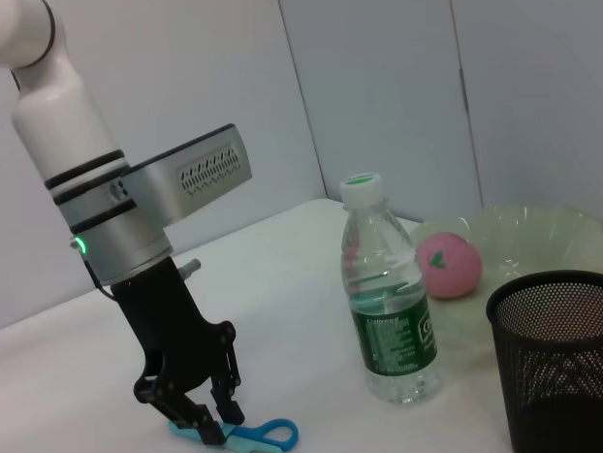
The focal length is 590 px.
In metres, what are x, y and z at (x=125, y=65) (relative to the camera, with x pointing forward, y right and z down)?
(0.829, -0.246, -0.225)

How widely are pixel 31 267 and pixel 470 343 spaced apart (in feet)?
2.027

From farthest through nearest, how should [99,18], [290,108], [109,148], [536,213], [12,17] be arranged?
[290,108], [99,18], [536,213], [109,148], [12,17]

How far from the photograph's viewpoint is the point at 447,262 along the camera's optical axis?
56.2cm

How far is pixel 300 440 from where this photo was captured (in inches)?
17.69

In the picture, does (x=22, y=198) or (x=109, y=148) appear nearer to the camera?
(x=109, y=148)

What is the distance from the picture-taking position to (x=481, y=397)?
0.443 meters

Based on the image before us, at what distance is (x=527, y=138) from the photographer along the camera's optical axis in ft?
1.899

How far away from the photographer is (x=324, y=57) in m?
0.852

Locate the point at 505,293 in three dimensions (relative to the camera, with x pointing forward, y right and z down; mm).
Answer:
(376, 131, 43)

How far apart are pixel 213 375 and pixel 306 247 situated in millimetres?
391

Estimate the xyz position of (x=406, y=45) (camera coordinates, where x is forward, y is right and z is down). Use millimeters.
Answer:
(683, 122, -211)

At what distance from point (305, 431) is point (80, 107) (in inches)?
11.35

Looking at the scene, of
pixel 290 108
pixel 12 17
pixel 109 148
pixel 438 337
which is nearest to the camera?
pixel 12 17

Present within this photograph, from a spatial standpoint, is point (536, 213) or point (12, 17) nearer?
point (12, 17)

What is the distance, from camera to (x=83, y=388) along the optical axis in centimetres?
61.2

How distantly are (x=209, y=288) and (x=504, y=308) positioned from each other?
47.1 cm

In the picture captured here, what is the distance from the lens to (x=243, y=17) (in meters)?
0.890

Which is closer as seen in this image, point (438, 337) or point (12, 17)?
point (12, 17)

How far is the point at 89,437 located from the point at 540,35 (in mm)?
534

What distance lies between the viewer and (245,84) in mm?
914

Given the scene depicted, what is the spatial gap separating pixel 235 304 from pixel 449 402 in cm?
32.9

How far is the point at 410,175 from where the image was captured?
0.779 m
